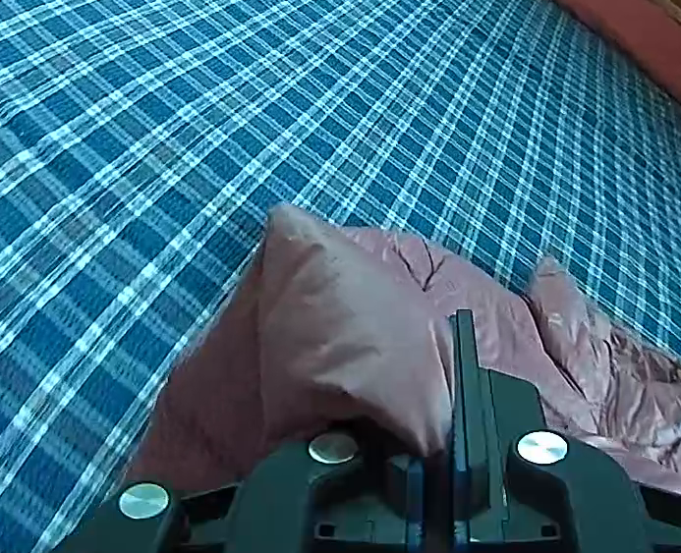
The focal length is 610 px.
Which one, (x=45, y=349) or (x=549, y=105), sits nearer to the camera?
(x=45, y=349)

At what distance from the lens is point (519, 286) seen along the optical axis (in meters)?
0.498

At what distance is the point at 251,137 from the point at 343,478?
1.248 feet

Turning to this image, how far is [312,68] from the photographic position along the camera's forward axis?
1.727 feet

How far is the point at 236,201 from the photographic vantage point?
1.294ft

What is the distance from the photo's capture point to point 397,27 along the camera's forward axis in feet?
2.169

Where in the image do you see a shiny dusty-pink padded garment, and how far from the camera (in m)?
(361, 320), 0.100 m

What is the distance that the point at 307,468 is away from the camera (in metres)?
0.082

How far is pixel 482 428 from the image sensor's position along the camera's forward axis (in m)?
0.089

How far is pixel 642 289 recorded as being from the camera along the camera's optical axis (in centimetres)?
60.1

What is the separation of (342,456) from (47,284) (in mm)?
259

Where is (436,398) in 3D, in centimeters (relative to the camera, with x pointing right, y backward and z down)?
(1.4, -9.3, 1.9)

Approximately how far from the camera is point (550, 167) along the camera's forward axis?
0.657 m

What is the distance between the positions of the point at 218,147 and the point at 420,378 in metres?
0.348

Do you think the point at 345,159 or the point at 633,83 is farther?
the point at 633,83

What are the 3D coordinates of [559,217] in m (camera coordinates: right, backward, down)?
(0.226, -0.598, -0.059)

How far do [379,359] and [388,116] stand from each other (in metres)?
0.479
